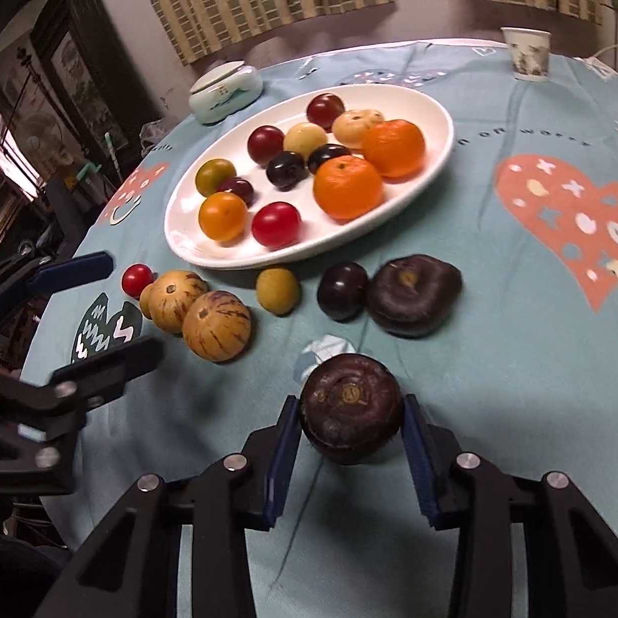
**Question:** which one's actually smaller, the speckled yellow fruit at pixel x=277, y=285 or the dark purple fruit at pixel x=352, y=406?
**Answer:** speckled yellow fruit

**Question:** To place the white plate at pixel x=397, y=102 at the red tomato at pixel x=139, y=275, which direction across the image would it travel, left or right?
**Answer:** left

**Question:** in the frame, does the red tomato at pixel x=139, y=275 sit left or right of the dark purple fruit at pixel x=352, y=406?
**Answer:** left

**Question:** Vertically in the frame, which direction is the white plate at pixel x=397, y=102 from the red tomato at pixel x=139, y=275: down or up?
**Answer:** up

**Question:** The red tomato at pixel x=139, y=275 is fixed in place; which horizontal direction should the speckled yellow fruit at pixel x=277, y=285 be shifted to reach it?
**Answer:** left

